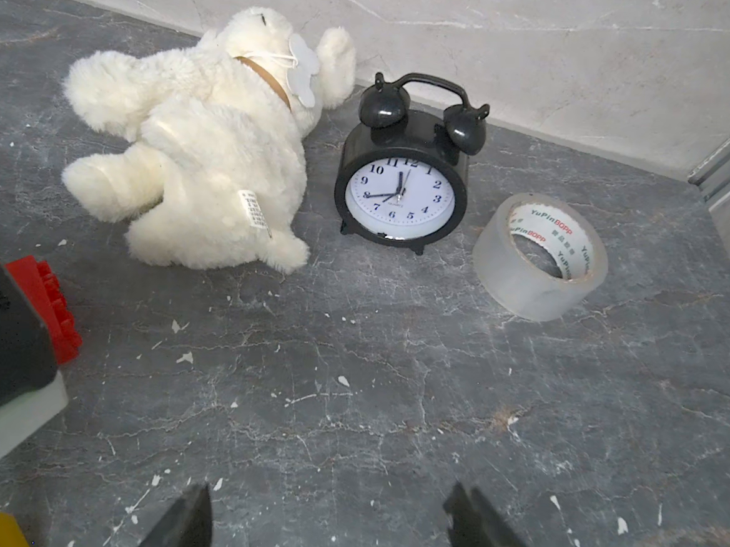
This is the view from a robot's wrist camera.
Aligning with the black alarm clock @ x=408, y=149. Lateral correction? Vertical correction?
4.5 cm to the right / 2.7 cm up
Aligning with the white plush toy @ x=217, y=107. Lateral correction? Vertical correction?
7.4 cm to the left / 5.5 cm up
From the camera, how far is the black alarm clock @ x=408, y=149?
~28.5 cm
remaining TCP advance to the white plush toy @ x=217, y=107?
~19.8 cm
